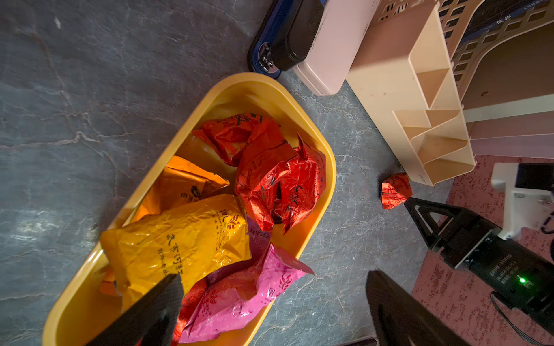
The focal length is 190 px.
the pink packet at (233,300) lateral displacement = left 1.3 in
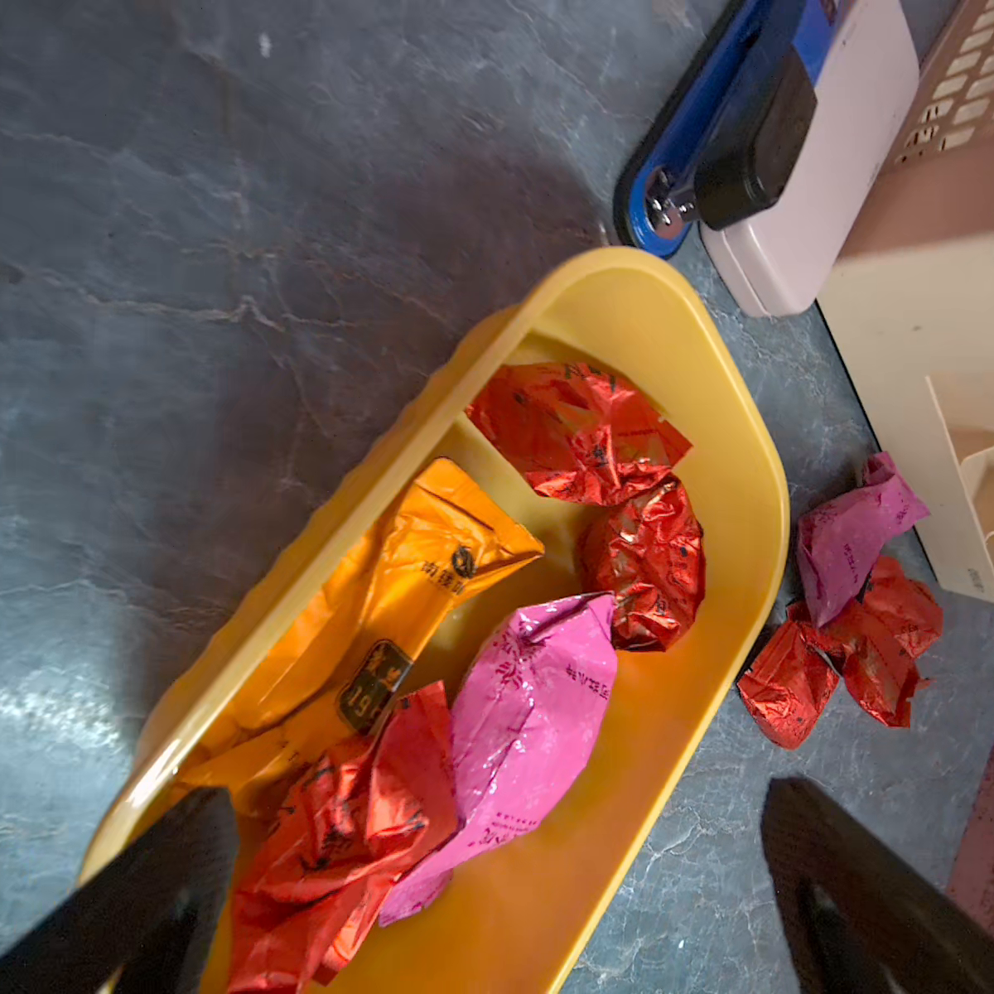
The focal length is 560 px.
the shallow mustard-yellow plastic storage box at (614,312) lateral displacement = right 1.6 in
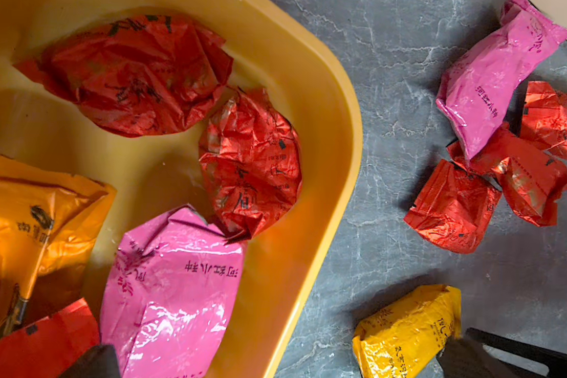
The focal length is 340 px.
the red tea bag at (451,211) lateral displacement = right 4.8 in
